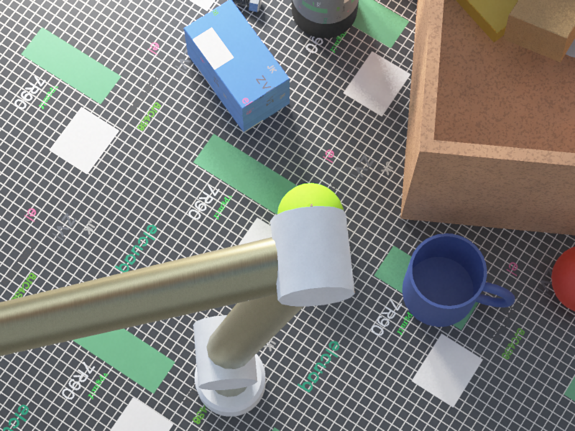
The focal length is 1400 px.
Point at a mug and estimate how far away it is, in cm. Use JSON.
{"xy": [448, 281], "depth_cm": 150.3}
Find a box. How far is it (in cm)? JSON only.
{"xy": [237, 65], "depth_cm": 150.1}
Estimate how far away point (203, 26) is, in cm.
151.4
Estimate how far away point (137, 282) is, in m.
1.055
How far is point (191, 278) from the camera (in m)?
1.035
